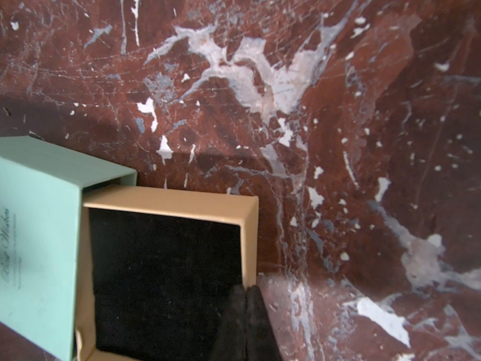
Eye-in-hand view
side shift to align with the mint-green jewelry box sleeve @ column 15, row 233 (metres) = 0.118 left
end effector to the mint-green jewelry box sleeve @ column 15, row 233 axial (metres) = 0.029
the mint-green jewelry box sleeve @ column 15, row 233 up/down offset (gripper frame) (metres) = 0.003 up
